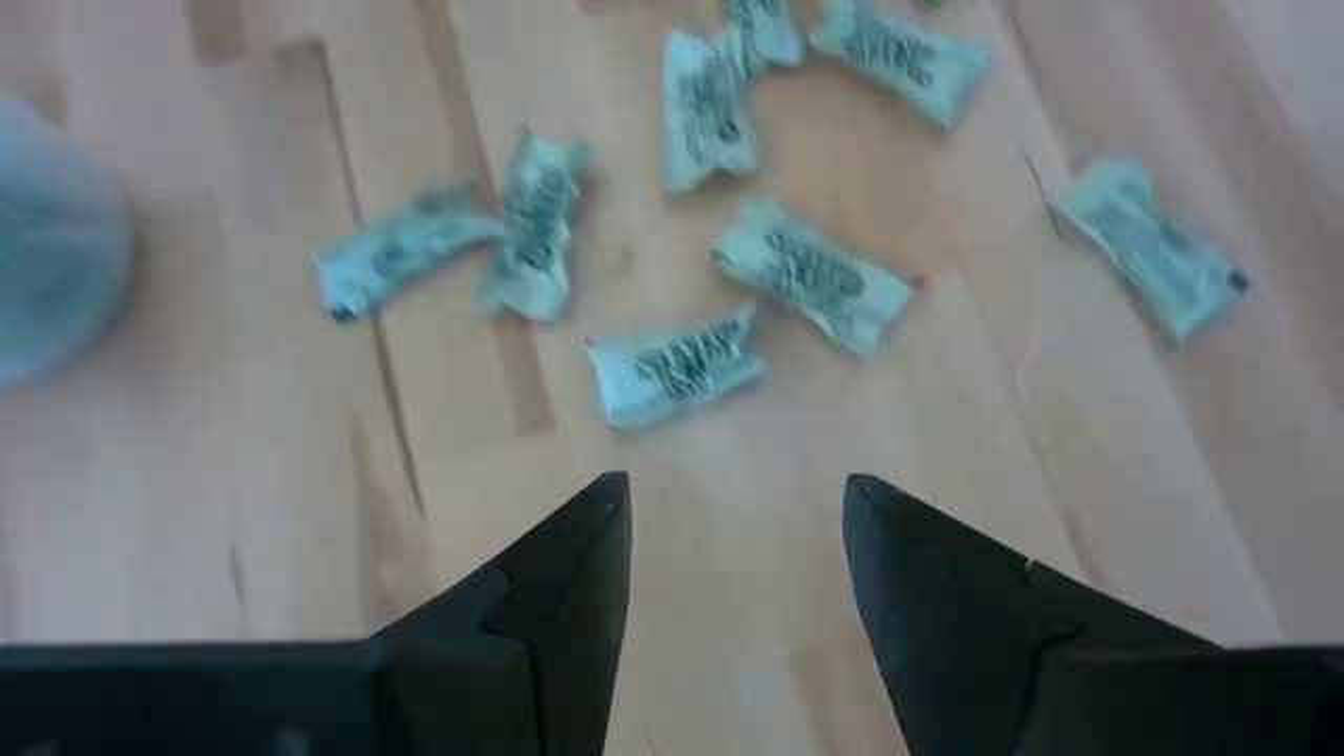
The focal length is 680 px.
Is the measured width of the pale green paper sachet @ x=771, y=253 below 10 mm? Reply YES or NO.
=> NO
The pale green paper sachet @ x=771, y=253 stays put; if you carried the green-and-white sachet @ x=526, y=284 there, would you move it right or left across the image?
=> right
